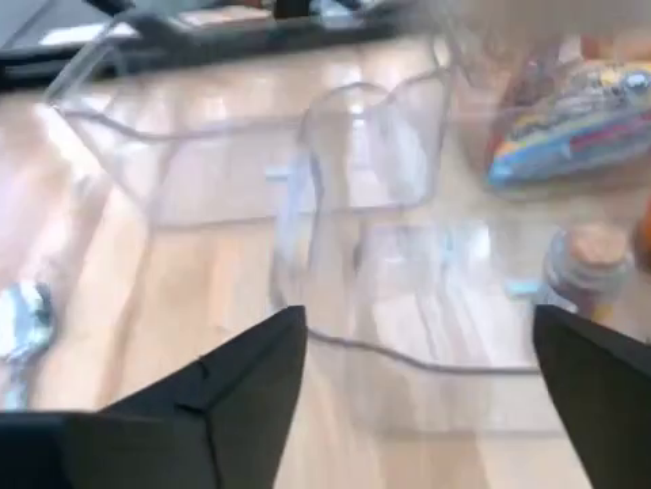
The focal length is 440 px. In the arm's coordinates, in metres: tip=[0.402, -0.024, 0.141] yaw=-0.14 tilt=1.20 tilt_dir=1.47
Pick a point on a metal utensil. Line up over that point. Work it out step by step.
Metal utensil: at (23, 328)
Spot straight below the gripper: below the picture
Gap right in the picture: about -0.237 m
Gap up in the picture: about 0.093 m
Picture right, in the arm's axes = (cos(yaw), sin(yaw)) = (cos(-0.14), sin(-0.14)) = (0.990, -0.140)
Picture up, in the arm's axes = (-sin(yaw), cos(yaw)) = (0.140, 0.990)
Move = gap right * picture right + gap up * picture up = -0.237 * (0.990, -0.140) + 0.093 * (0.140, 0.990) = (-0.222, 0.125) m
New position = tip + move = (0.402, -0.024) + (-0.222, 0.125) = (0.180, 0.101) m
Length of the move = sqrt((-0.222)^2 + 0.125^2) = 0.255 m
Already lined up (within 0.02 m)? 0.255 >= 0.02, so no
